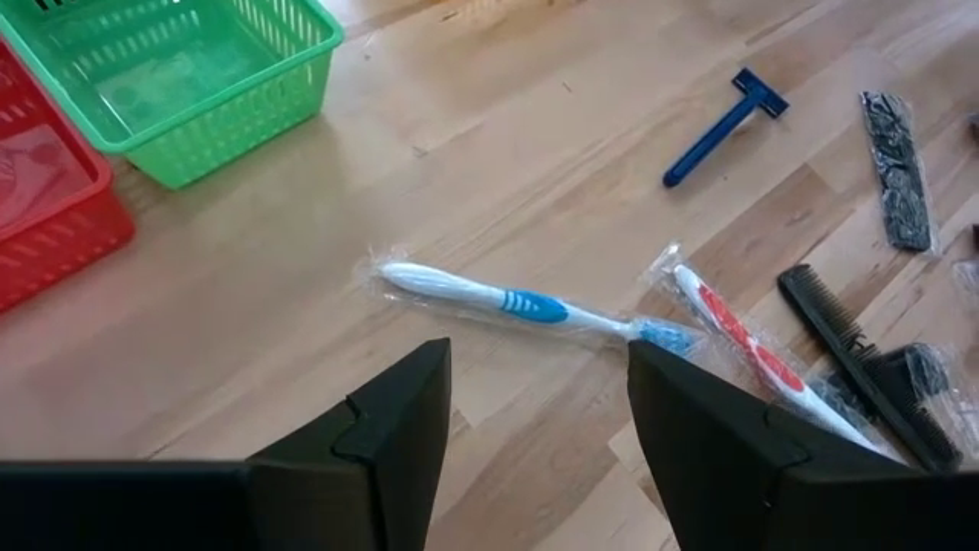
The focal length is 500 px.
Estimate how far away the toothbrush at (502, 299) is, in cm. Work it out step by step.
Actual size: about 15.9 cm
Opposite edges: (380, 271), (695, 344)
Apparent size = sqrt((695 - 380)^2 + (344 - 271)^2) = 323 px
Depth = focal length * actual size / apparent size = 500 * 15.9 / 323 = 24.6 cm
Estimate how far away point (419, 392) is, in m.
0.078
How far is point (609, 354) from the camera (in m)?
0.254
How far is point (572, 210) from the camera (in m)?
0.281
